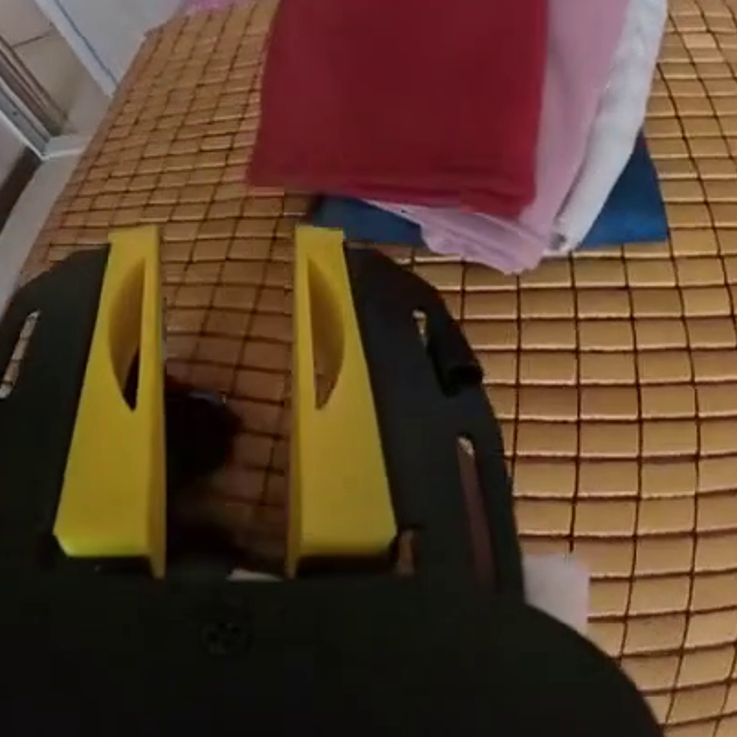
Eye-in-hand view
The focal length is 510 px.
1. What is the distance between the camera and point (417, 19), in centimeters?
25.6 cm
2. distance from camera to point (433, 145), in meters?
0.262 m
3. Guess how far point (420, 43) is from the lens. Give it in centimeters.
25.8 cm
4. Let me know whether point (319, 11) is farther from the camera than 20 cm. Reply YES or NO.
YES
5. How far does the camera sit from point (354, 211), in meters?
0.355 m
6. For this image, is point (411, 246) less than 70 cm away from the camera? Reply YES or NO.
YES
